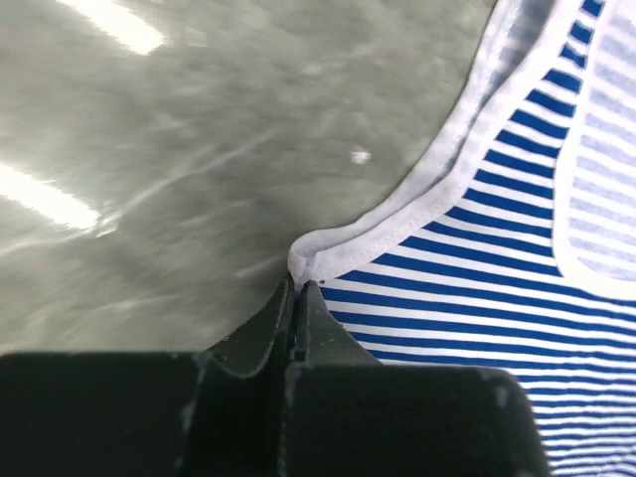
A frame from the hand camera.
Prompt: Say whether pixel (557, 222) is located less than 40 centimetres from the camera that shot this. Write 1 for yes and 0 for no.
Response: 1

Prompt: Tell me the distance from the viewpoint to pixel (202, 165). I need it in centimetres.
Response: Roughly 13.2 centimetres.

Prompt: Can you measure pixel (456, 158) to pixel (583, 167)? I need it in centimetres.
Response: ~7.0 centimetres

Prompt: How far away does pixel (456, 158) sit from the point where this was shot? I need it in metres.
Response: I'd say 0.162 metres.

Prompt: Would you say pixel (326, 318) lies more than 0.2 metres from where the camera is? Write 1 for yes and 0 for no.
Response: 0

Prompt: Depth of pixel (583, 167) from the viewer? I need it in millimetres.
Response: The camera is 181 millimetres from pixel (583, 167).

